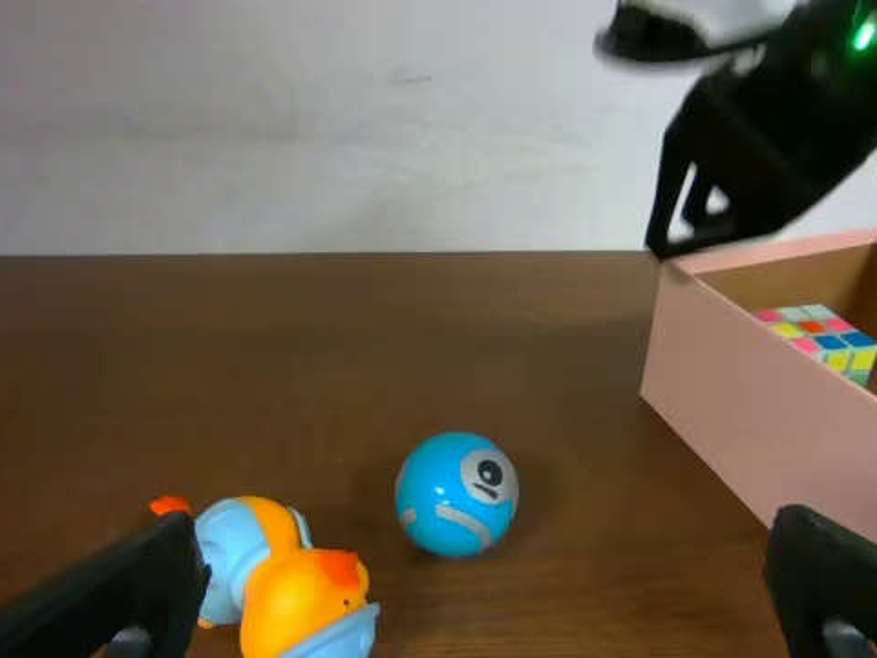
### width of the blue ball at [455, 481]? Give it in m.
0.05 meters wide.

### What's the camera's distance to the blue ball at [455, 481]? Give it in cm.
26 centimeters, roughly.

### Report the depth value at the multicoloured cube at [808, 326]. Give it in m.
About 0.38 meters.

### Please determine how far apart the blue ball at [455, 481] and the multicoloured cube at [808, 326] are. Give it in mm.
About 256 millimeters apart.

